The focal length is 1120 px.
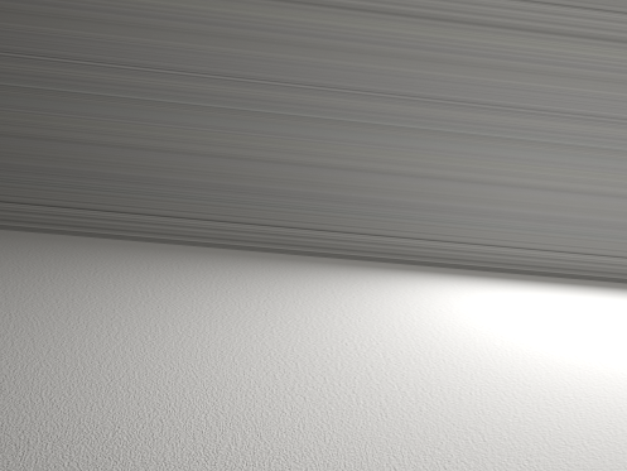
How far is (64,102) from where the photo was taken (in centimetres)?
371

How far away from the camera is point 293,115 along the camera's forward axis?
3.79 metres

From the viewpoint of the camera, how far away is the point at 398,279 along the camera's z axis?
3.72 metres

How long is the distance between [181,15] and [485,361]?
157 centimetres

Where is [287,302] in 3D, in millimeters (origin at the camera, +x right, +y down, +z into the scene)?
(-77, 194, 3296)

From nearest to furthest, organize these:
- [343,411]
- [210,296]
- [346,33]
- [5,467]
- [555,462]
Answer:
1. [5,467]
2. [555,462]
3. [343,411]
4. [210,296]
5. [346,33]

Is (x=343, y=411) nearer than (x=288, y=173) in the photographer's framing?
Yes

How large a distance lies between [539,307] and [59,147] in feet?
5.45

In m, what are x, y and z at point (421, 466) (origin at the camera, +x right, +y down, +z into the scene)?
(0.22, 0.46, 2.24)

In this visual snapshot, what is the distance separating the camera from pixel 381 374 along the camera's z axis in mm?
2757

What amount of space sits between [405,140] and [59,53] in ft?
3.93

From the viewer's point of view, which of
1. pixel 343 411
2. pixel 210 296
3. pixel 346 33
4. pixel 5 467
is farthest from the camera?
pixel 346 33

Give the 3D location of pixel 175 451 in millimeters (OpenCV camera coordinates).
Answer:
(-263, 413, 2186)

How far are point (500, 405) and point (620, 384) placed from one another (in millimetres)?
437

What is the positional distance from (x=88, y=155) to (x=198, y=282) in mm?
673

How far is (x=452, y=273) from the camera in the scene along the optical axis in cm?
389

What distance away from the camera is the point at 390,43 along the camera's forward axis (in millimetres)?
3767

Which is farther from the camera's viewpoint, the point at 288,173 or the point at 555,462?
the point at 288,173

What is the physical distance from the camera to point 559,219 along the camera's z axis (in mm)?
3962

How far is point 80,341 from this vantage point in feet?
9.04

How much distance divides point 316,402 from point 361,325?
652 mm

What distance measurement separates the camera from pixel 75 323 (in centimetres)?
288
